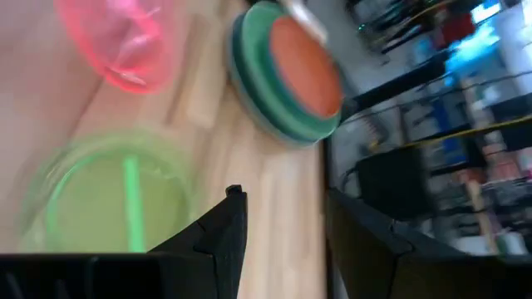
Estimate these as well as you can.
| left or right from the gripper to the green plate at <263, 75> | Left. |
| Vertical direction from the gripper's centerline to the green plate at <263, 75> in wrist view | Up. |
| the green plate at <263, 75> forward distance from tips along the gripper's pointing direction | 31.0 centimeters. |
